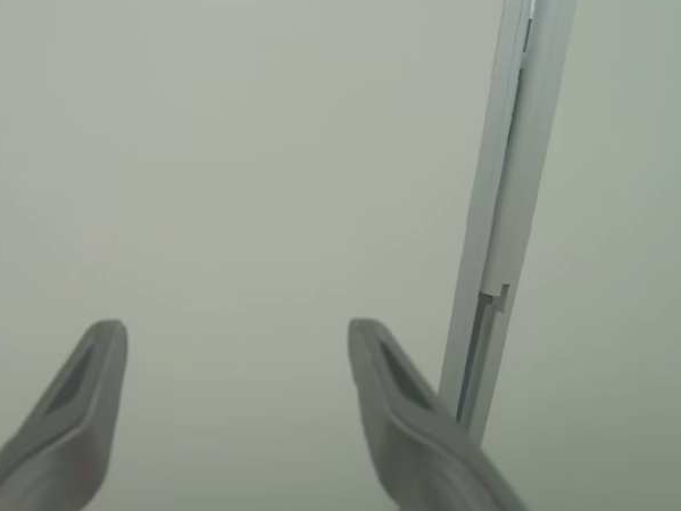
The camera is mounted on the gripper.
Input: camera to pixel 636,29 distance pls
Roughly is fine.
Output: 657 mm
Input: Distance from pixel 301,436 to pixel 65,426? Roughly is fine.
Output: 639 mm
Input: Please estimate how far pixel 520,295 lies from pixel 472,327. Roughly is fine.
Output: 66 mm
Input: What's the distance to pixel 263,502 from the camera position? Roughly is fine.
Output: 691 mm
